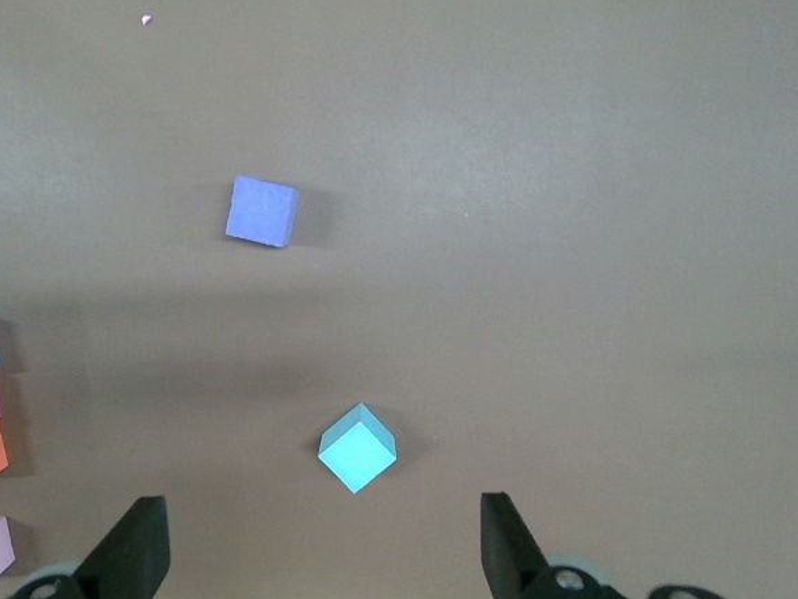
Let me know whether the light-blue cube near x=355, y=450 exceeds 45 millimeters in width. Yes.
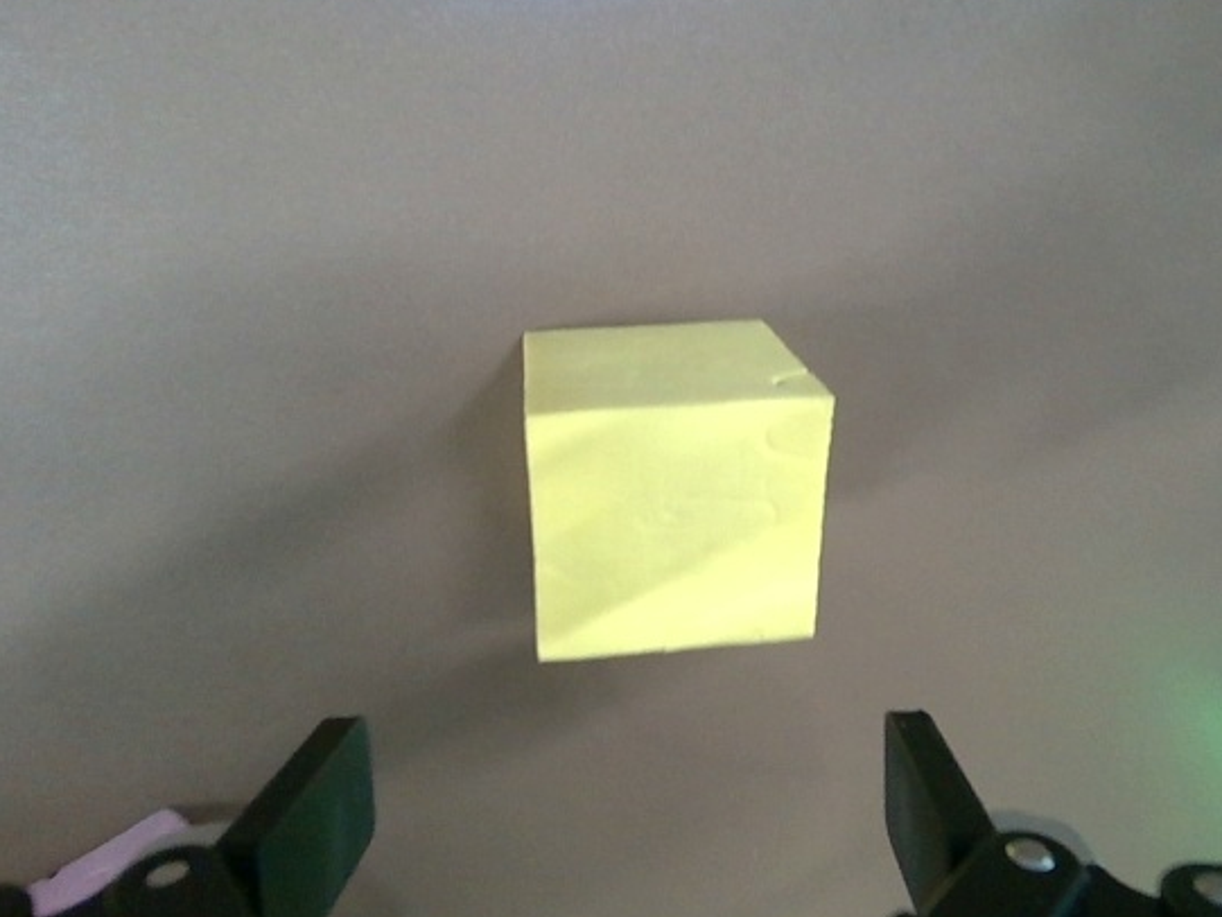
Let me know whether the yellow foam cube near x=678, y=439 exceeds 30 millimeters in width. Yes.
